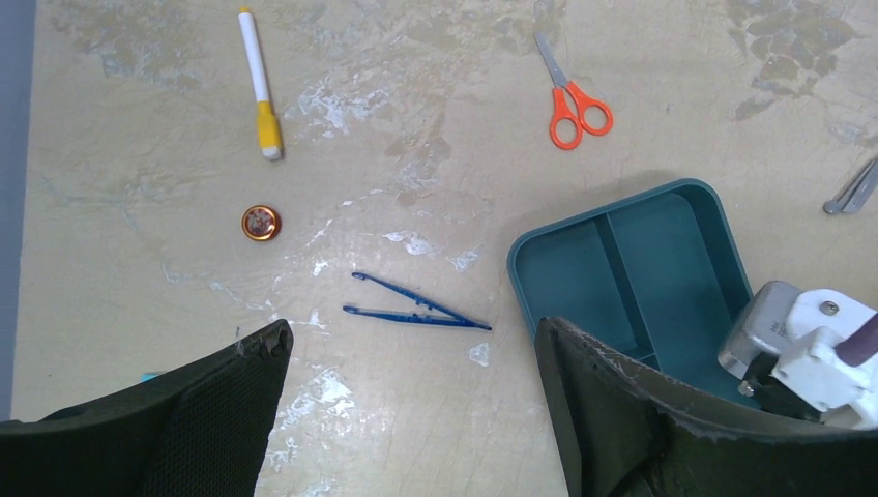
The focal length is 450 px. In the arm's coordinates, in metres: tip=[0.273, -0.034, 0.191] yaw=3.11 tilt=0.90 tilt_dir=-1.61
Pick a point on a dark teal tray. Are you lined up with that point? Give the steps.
Dark teal tray: at (630, 269)
Spot straight below the gripper: (428, 303)
Offset right in the picture: about 0.149 m
Offset up in the picture: about 0.026 m
Picture right, in the arm's axes = (cos(yaw), sin(yaw)) = (cos(3.11), sin(3.11)) = (-1.000, 0.032)
Picture up, in the arm's axes = (-sin(yaw), cos(yaw)) = (-0.032, -1.000)
Move = offset right * picture right + offset up * picture up = 0.149 * (-1.000, 0.032) + 0.026 * (-0.032, -1.000) = (-0.150, -0.021) m
Target = tip + move = (0.273, -0.034) + (-0.150, -0.021) = (0.123, -0.055) m
Length of the move = sqrt((-0.150)^2 + (-0.021)^2) = 0.151 m
Lined up (within 0.02 m)? 0.151 >= 0.02, so no
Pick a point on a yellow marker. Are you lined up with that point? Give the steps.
Yellow marker: at (266, 121)
Spot straight below the gripper: (428, 303)
Offset right in the picture: about -0.116 m
Offset up in the picture: about 0.128 m
Picture right, in the arm's axes = (cos(yaw), sin(yaw)) = (cos(3.11), sin(3.11)) = (-1.000, 0.032)
Picture up, in the arm's axes = (-sin(yaw), cos(yaw)) = (-0.032, -1.000)
Move = offset right * picture right + offset up * picture up = -0.116 * (-1.000, 0.032) + 0.128 * (-0.032, -1.000) = (0.112, -0.132) m
Target = tip + move = (0.273, -0.034) + (0.112, -0.132) = (0.385, -0.166) m
Length of the move = sqrt(0.112^2 + (-0.132)^2) = 0.173 m
Lined up (within 0.02 m)? 0.173 >= 0.02, so no
